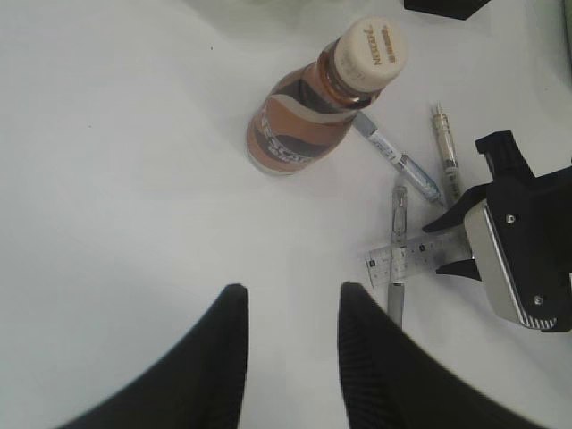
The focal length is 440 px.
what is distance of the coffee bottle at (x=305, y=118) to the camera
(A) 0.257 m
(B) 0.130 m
(A)
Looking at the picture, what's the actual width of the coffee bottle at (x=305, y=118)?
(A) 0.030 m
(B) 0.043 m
(B)
